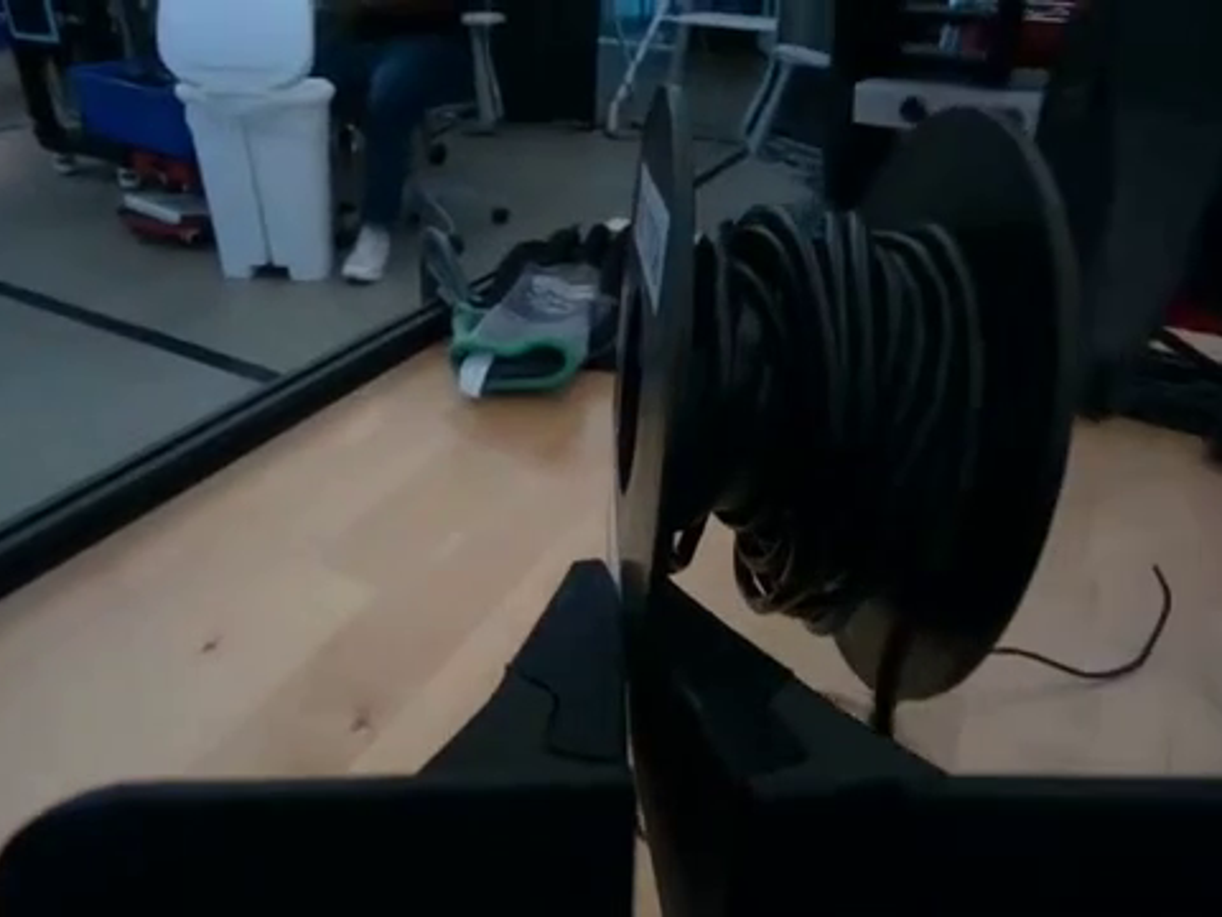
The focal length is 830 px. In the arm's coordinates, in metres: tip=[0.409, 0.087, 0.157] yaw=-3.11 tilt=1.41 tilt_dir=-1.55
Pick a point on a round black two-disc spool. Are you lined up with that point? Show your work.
Round black two-disc spool: pixel (854, 383)
Spot straight below the gripper: (631, 608)
Error right in the image ≈ 0.022 m
Error up in the image ≈ 0.000 m
Image right, in the arm's axes = (cos(yaw), sin(yaw)) = (cos(-3.11), sin(-3.11)) = (-1.000, -0.032)
Image up, in the arm's axes = (-sin(yaw), cos(yaw)) = (0.032, -1.000)
Move = error right × image right + error up × image up = 0.022 × (-1.000, -0.032) + 0.000 × (0.032, -1.000) = (-0.022, -0.001) m
Goal = tip + move = (0.409, 0.087) + (-0.022, -0.001) = (0.387, 0.086) m
Length of the move = √((-0.022)² + (-0.001)²) = 0.022 m
Lined up (within 0.02 m)? 0.022 ≥ 0.02, so no
